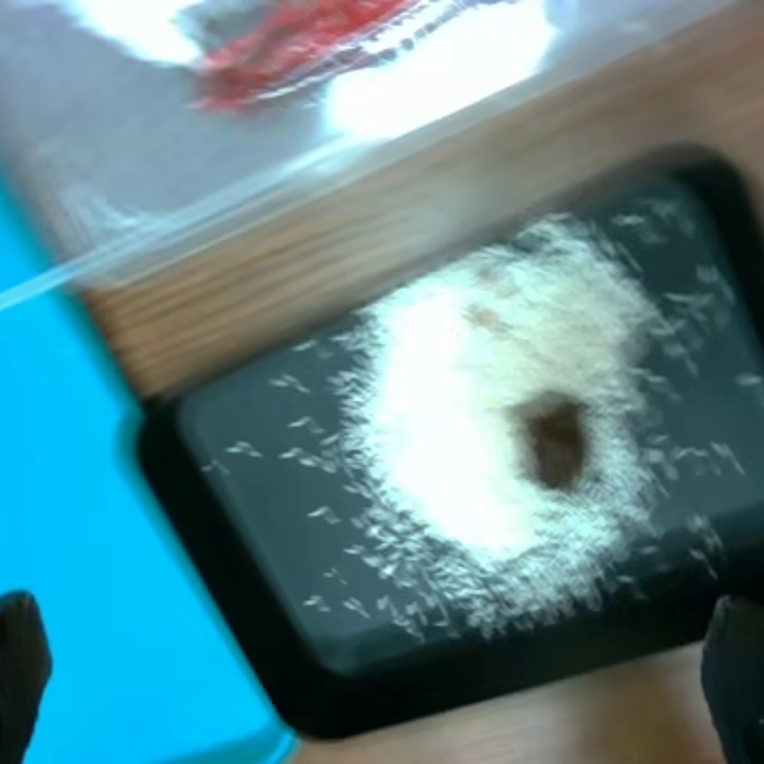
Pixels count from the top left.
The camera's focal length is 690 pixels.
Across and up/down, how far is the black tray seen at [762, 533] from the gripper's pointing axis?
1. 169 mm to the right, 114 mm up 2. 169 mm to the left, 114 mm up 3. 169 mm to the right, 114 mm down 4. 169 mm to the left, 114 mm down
3
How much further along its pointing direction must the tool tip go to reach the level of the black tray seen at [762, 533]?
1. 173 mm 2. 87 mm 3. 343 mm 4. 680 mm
1
